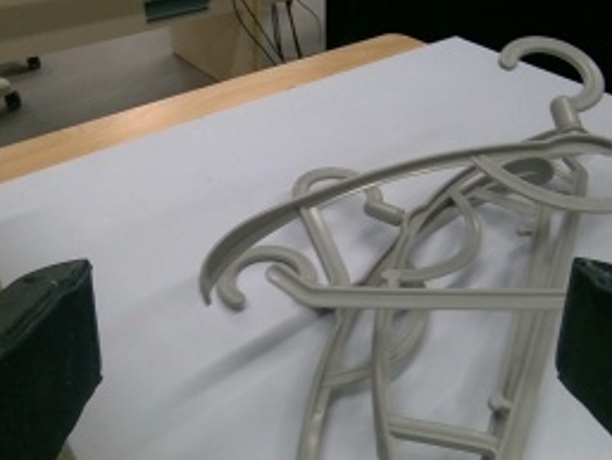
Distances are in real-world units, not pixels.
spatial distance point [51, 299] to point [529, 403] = 23.5 cm
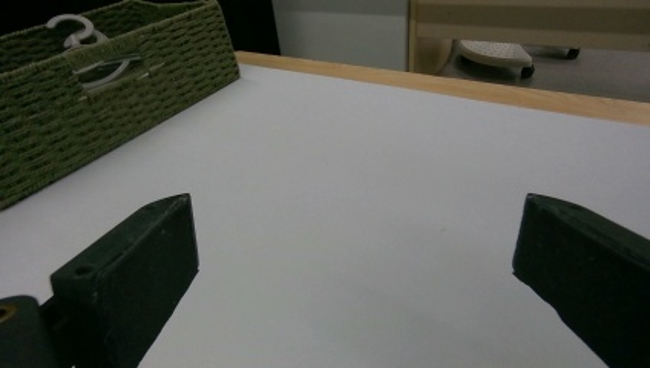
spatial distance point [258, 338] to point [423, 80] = 42.9 cm
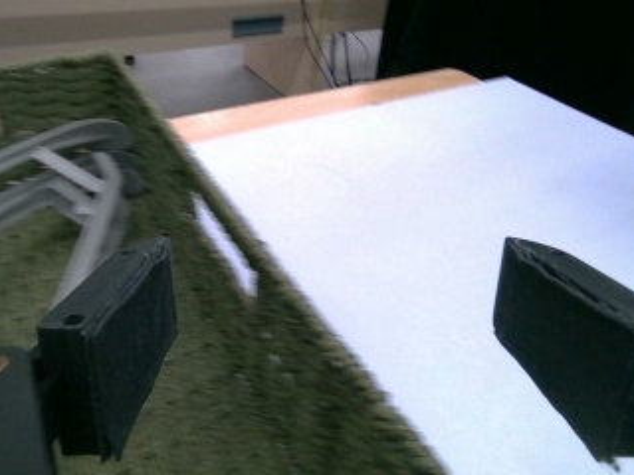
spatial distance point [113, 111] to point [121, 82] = 4.1 cm
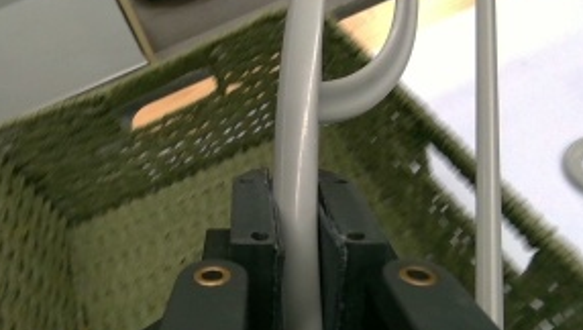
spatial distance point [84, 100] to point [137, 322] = 16.4 cm
